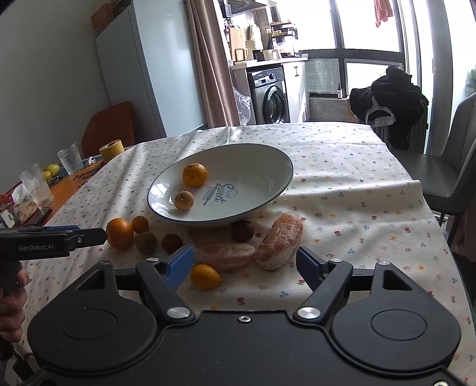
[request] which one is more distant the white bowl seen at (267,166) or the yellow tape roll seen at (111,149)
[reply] the yellow tape roll
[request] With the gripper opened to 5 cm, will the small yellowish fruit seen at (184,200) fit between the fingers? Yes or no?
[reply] yes
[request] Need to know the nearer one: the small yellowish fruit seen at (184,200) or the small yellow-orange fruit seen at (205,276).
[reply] the small yellow-orange fruit
